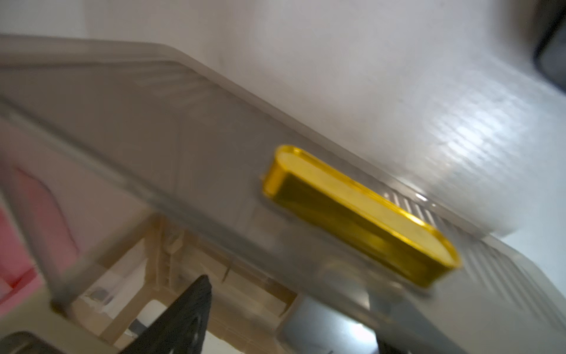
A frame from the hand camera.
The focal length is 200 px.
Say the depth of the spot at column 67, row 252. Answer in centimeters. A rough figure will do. about 27 centimeters
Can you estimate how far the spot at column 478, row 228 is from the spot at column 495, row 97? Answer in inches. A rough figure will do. about 2 inches
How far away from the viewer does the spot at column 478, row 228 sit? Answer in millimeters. about 96 millimeters
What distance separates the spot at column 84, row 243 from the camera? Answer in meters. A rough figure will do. about 0.26 meters
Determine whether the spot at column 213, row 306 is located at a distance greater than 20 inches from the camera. no
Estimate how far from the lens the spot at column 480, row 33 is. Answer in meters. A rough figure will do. about 0.06 meters
